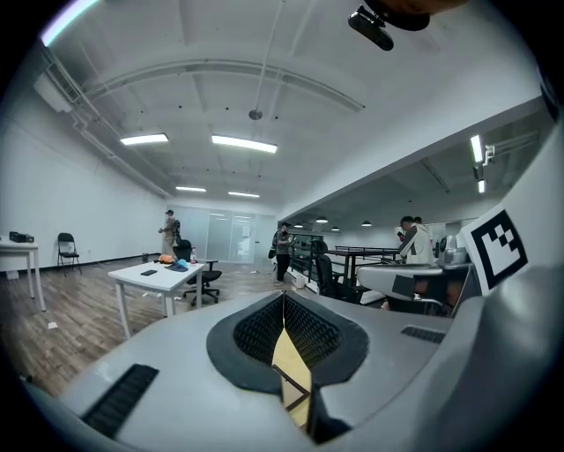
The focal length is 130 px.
Based on this photo, what's the distance between pixel 203,177 and pixel 290,171?
(1) 253 cm
(2) 387 cm
(3) 593 cm
(2)
Camera distance of pixel 245,159?
(1) 226 cm
(2) 763 cm
(3) 1402 cm
(4) 415 cm
(4)
For this image, determine the depth of pixel 287,215.
(1) 541 cm
(2) 939 cm
(1)
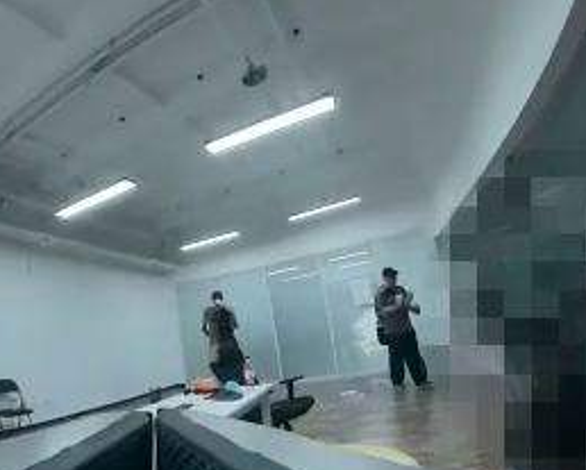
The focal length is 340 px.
Based on this photo, what's the distance between pixel 332,225 and pixel 94,7?
(1) 1071 cm
(2) 585 cm
(2)
Camera distance of pixel 253,262?
(1) 732 cm
(2) 419 cm
(1)
For this image, determine the depth of pixel 332,225.
(1) 720 cm
(2) 498 cm
(3) 345 cm
(4) 239 cm
(1)
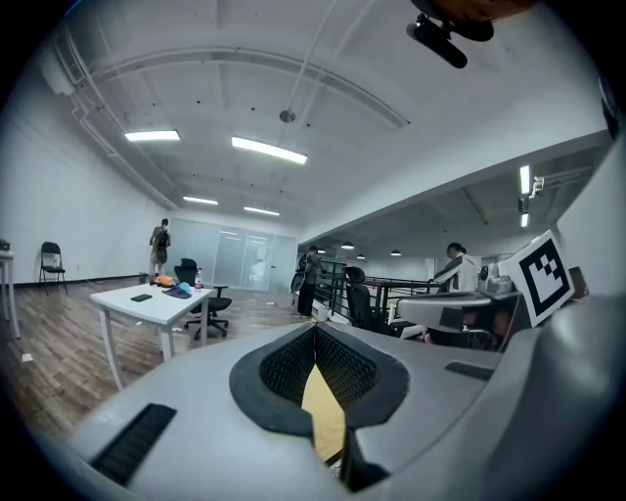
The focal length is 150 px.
Based on this photo, what's the distance between pixel 302,215 and pixel 387,185?
(1) 342 cm
(2) 498 cm
(3) 726 cm
(2)
Camera distance of pixel 302,215?
(1) 1389 cm
(2) 161 cm
(3) 330 cm
(4) 677 cm
(4)
For this image, determine the depth of pixel 305,223.
(1) 612 cm
(2) 303 cm
(1)
